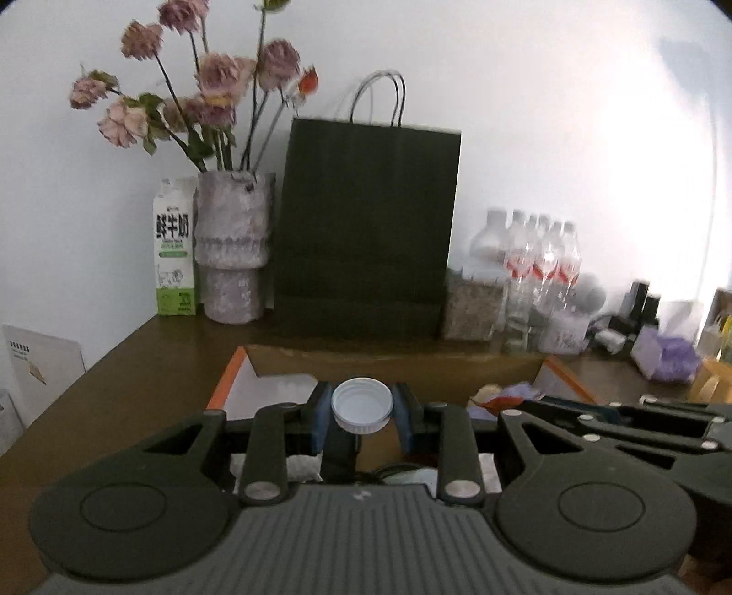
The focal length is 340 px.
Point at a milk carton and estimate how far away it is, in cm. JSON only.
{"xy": [174, 201], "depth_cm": 48.0}
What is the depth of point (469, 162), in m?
0.567
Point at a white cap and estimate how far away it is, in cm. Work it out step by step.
Pixel: (362, 403)
Endpoints: (362, 377), (362, 434)
Apparent span = 434 - 377 = 57 px
Actual span ≈ 2.2 cm
Distance = focal length * actual span / apparent span = 340 * 2.2 / 57 = 13.1 cm
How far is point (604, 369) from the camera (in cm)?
48.4
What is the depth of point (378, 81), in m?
0.510
